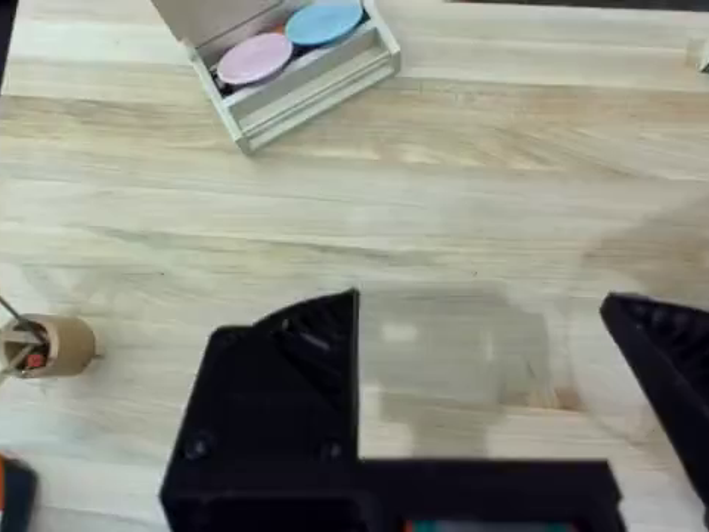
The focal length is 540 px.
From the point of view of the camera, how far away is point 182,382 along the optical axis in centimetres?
52.9

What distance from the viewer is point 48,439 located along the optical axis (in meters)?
0.531

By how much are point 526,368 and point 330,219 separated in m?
0.239

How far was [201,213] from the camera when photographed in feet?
1.832

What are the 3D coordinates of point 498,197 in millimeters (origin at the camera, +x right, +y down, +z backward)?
(143, -68, -533)

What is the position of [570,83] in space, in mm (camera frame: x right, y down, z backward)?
(220, -185, -547)

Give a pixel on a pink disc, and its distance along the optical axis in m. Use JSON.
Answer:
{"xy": [254, 55], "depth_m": 0.538}

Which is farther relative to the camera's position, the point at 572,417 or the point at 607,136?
the point at 607,136

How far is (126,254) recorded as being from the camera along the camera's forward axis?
1.830 ft

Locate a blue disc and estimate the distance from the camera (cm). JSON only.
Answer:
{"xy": [325, 22], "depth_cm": 54.6}

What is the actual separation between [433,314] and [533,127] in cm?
21.4

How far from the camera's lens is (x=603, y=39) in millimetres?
551

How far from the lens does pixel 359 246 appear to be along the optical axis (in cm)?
53.7

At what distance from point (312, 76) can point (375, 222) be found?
0.161 metres

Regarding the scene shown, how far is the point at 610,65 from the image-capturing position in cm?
54.6

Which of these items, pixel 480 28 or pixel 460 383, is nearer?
pixel 460 383

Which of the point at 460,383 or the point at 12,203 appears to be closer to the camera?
the point at 460,383

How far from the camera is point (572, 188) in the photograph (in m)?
0.529

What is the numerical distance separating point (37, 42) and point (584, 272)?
64.1cm
